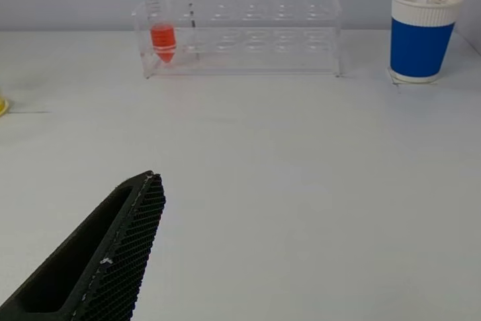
### If the image were rotated by two quarter turns, would the cup sit on the right or left?
A. left
B. right
A

### Suppose the robot wants the cup to leave its view as fast as possible. Should it rotate the camera right or left?
A. right
B. left
B

